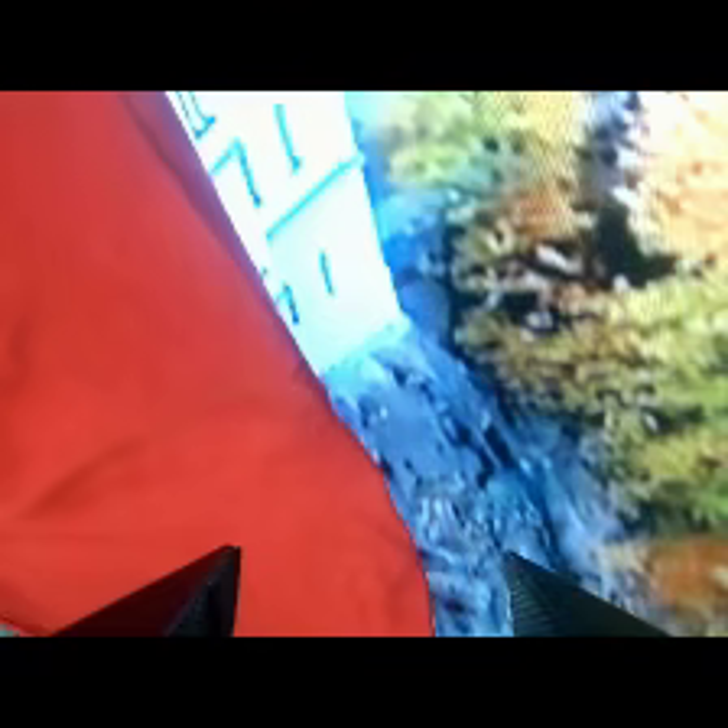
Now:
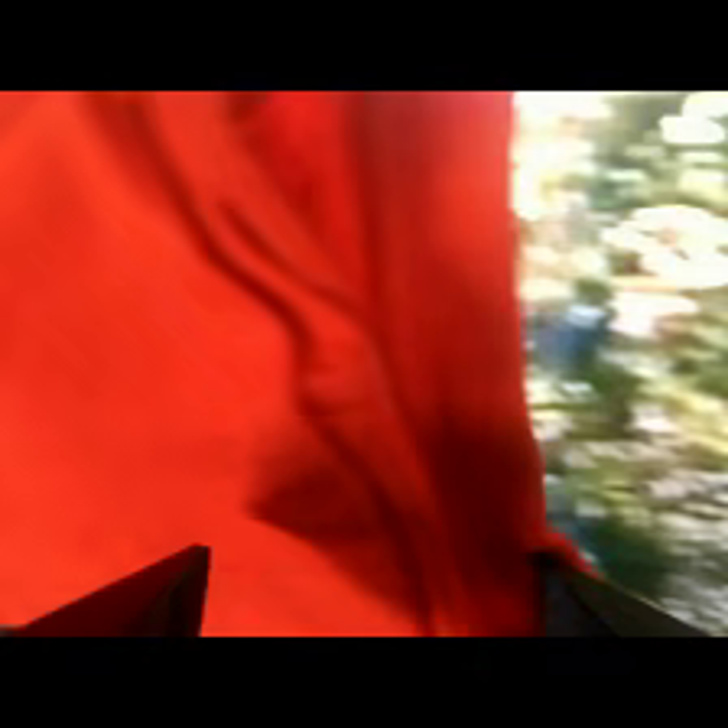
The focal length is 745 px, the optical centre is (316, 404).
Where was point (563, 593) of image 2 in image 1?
on the gripper
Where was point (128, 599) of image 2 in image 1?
on the gripper
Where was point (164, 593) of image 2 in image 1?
on the gripper
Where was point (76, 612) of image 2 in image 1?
on the gripper
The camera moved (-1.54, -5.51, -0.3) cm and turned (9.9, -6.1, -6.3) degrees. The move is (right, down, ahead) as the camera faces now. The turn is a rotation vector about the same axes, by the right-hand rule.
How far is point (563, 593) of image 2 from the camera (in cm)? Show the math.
Match in image 1: it moves with the camera, so can't triangulate
Depth ≈ 14.3 cm
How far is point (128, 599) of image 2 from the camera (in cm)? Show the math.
Match in image 1: it moves with the camera, so can't triangulate
Depth ≈ 12.9 cm
